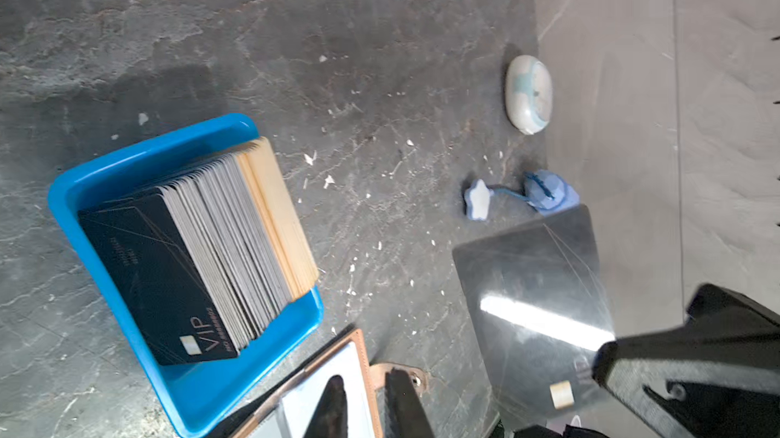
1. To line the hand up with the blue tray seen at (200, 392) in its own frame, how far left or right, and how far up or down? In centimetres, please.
Shift 8.8 cm left and 9.1 cm down.
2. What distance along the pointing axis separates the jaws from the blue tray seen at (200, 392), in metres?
It's 0.069 m.
